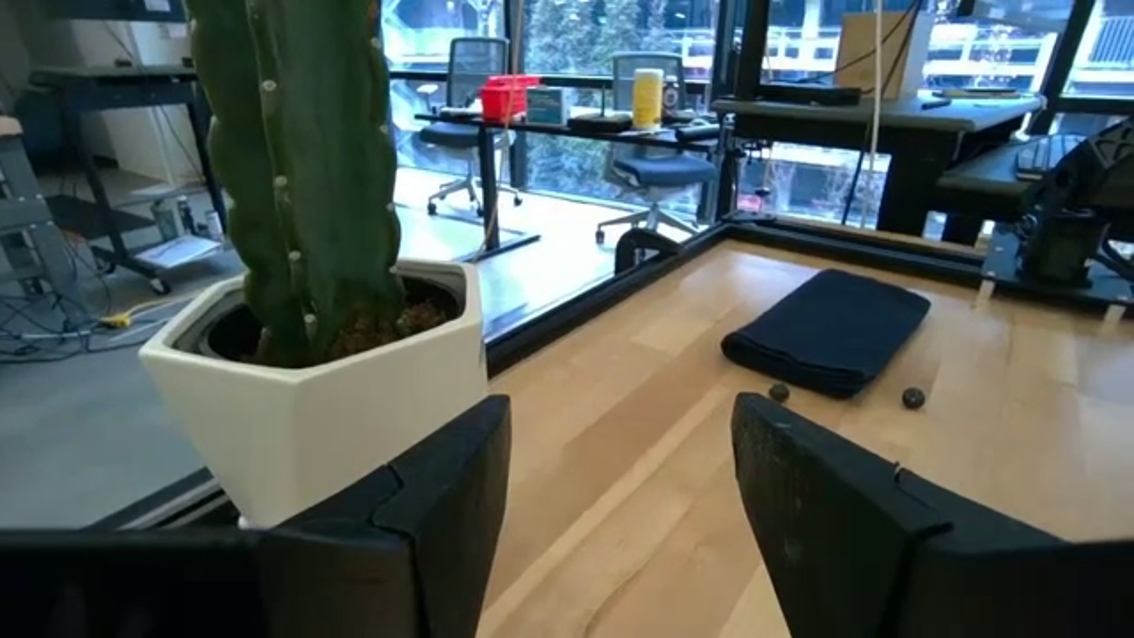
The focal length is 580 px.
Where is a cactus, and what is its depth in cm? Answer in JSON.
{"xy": [289, 61], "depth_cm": 19.5}
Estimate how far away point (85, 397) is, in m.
1.905
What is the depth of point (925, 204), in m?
0.929
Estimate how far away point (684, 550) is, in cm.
30.9
